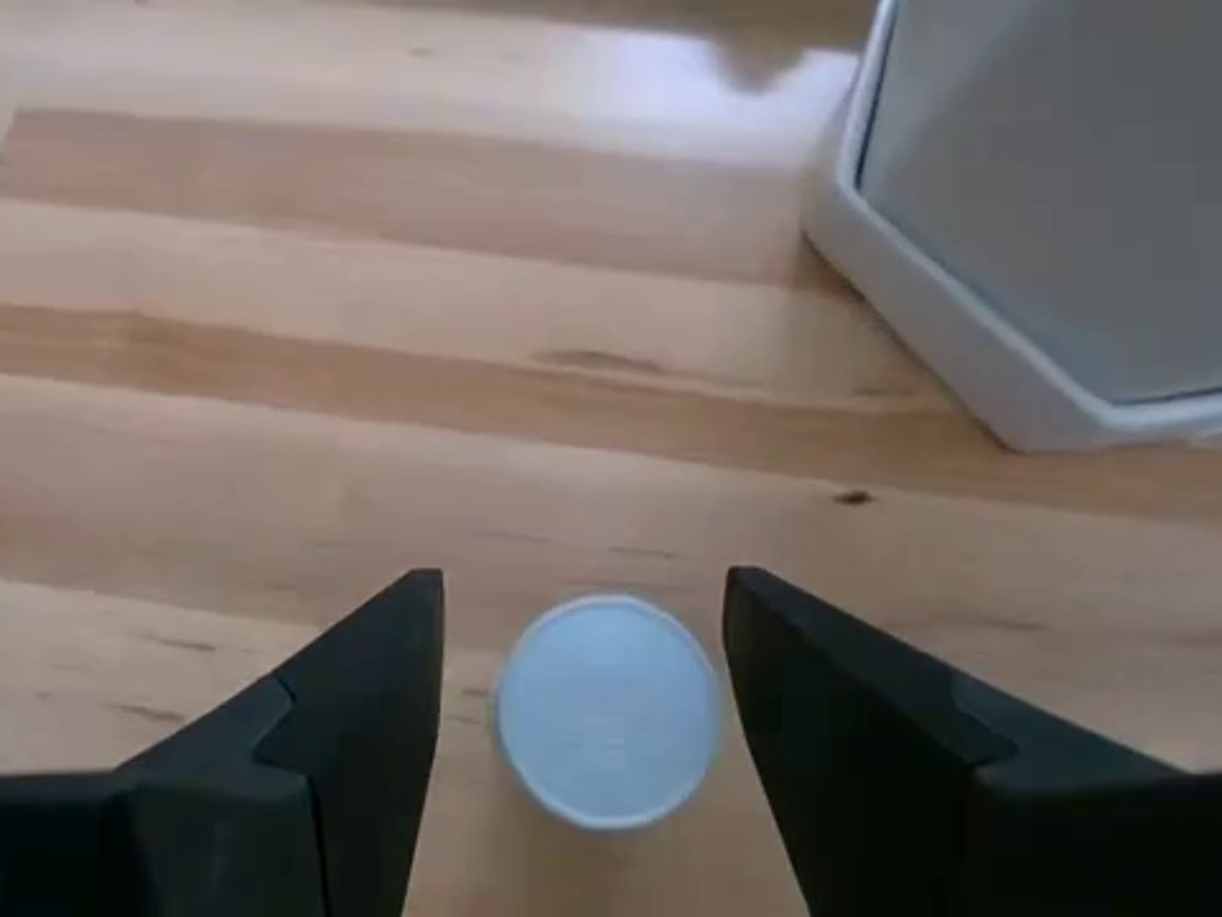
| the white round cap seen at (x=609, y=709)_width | 2.6 cm. |
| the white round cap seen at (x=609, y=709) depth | 9.5 cm. |
